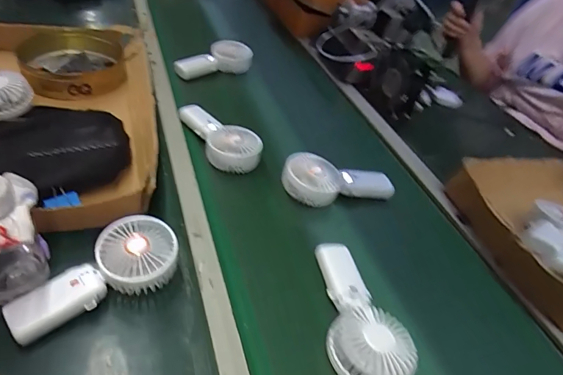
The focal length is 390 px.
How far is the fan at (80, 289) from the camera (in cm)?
43.6
